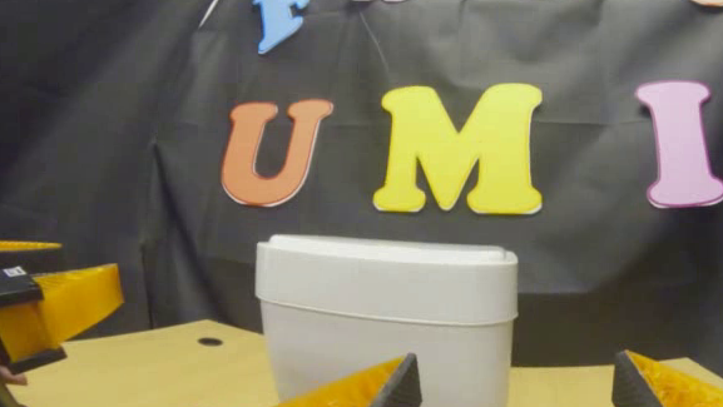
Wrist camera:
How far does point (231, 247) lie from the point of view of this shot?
~39.5 in
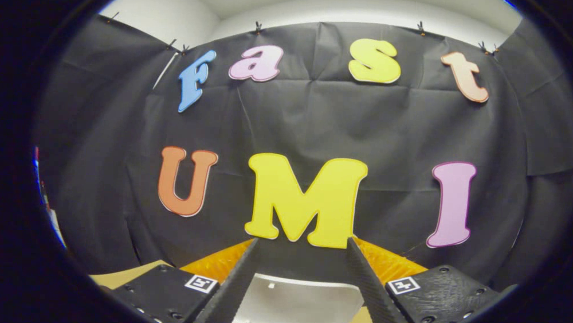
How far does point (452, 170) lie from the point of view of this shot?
~14.3 in
